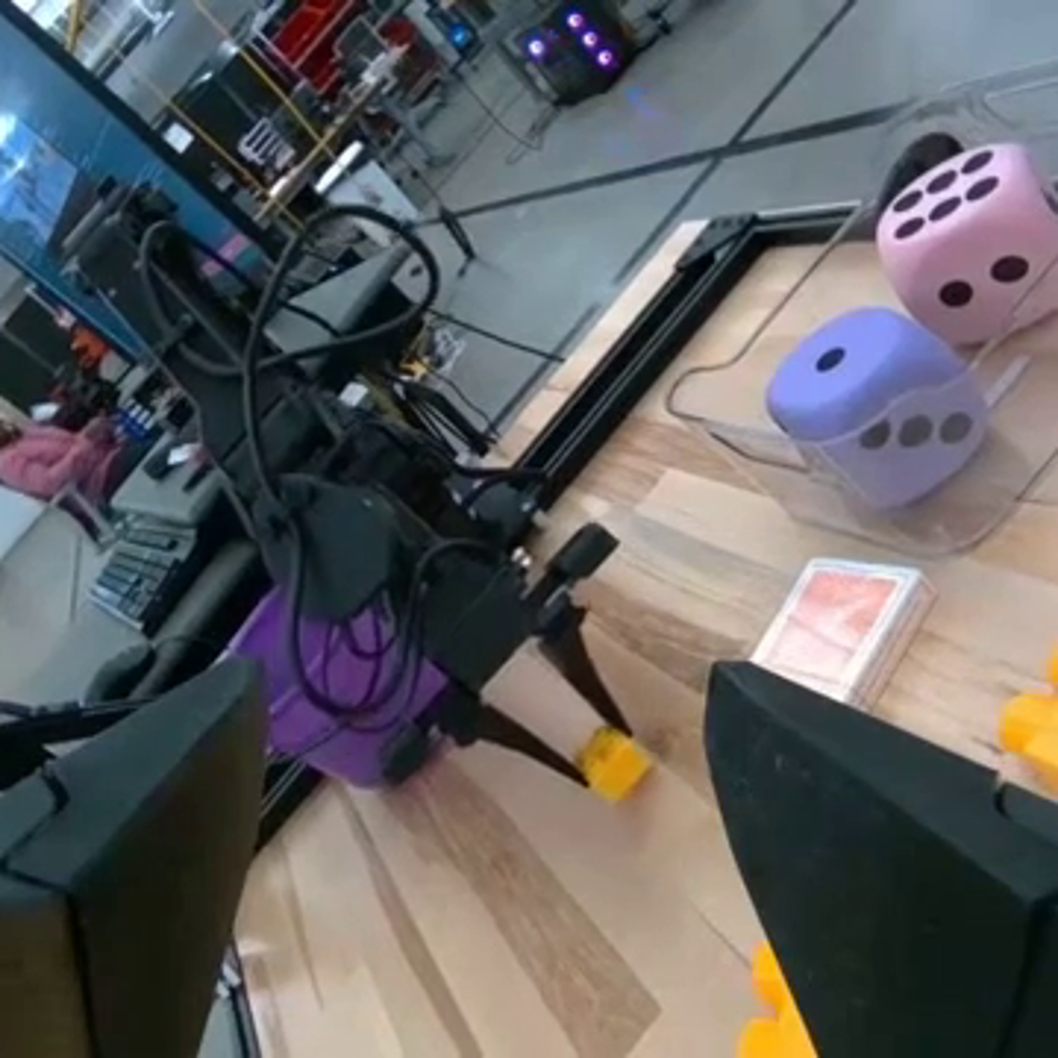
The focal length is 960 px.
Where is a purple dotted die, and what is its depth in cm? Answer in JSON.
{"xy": [874, 395], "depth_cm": 47.9}
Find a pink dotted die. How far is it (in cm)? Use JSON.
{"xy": [977, 230], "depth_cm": 50.5}
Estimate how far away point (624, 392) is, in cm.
82.0
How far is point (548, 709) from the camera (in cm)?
54.4
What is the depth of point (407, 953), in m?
0.59
